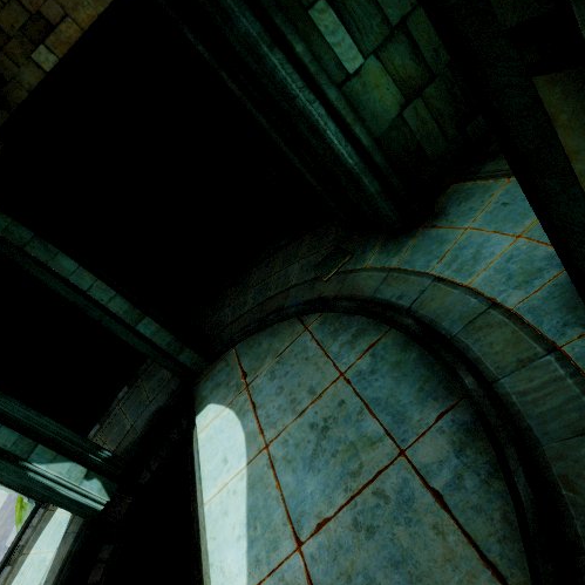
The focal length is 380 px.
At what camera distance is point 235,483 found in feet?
18.7

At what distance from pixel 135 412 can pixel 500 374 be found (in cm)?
895

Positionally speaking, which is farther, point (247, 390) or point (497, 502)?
point (247, 390)

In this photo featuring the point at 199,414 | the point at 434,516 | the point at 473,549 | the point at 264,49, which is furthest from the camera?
the point at 199,414

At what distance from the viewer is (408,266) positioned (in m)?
6.29

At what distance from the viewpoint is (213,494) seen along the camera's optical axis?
5.86 meters

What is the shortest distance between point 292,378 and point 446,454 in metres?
2.95

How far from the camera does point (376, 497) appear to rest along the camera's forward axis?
415cm

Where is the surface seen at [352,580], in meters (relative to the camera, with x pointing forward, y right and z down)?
(3.76, 0.57, 2.82)

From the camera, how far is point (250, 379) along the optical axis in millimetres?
7331

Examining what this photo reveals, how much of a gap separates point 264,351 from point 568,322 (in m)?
5.05

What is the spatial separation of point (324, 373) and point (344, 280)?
204 centimetres

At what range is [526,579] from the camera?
300cm

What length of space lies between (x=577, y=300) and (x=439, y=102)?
420 cm

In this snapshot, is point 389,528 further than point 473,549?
Yes

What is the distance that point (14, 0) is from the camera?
18.7ft

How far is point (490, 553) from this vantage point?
3.24 m

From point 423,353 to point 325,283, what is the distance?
120 inches

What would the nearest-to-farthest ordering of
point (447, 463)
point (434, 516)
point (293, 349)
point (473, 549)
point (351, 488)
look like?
point (473, 549)
point (434, 516)
point (447, 463)
point (351, 488)
point (293, 349)

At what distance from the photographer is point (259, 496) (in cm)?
522

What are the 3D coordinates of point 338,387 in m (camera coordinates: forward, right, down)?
(5.62, 0.65, 1.40)

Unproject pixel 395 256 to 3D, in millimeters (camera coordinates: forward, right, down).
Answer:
(6723, 1782, -643)
